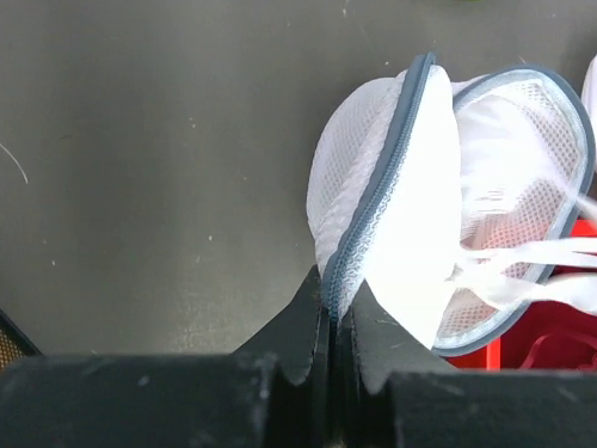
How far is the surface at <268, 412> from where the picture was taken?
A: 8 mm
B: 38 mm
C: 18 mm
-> B
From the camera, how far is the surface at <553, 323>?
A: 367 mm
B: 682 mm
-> A
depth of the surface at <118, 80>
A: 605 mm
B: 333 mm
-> B
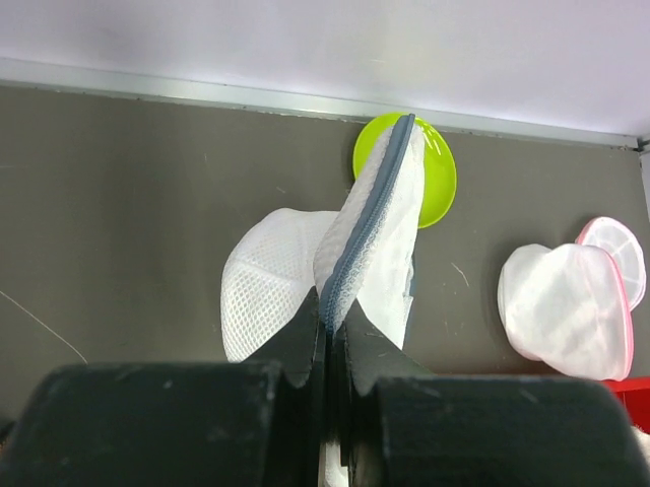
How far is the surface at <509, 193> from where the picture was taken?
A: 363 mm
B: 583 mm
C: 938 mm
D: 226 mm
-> B
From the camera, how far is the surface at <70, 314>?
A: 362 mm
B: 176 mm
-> A
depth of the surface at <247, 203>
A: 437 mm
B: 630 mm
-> A
